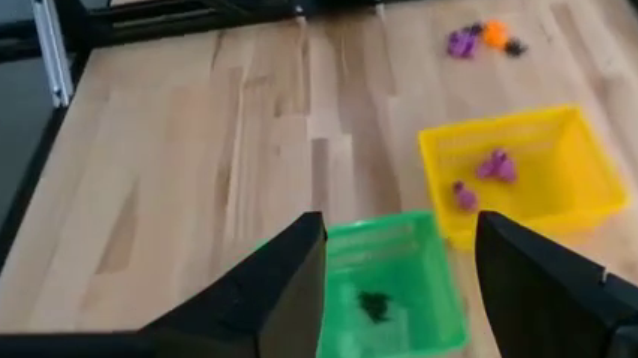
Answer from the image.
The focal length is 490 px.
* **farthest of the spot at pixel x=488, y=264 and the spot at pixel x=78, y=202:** The spot at pixel x=78, y=202
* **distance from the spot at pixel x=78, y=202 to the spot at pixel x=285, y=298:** 54 cm
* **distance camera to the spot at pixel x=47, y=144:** 61 cm
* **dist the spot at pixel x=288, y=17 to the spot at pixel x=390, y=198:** 33 cm
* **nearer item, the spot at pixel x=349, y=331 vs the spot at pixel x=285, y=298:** The spot at pixel x=285, y=298
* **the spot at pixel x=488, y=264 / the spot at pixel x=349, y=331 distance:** 33 cm
